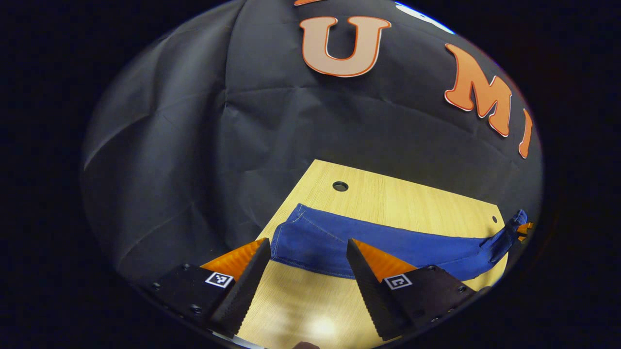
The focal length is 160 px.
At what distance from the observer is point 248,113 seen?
422 mm

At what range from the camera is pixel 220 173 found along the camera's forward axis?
0.527 m

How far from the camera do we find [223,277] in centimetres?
6.6
